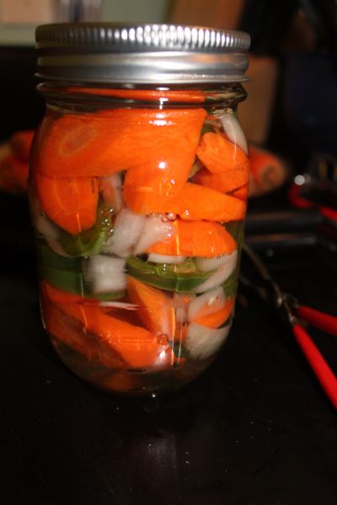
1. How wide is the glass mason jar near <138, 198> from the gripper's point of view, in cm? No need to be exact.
It's about 8 cm across.
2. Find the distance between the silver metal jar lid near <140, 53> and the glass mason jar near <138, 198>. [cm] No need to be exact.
5 cm or so.
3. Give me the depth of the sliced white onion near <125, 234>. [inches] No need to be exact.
11 in, roughly.
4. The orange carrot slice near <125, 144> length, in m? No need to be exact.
I'd guess 0.05 m.
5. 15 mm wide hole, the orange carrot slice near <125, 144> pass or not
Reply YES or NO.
NO
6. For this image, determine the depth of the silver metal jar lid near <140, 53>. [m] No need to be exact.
It's about 0.25 m away.
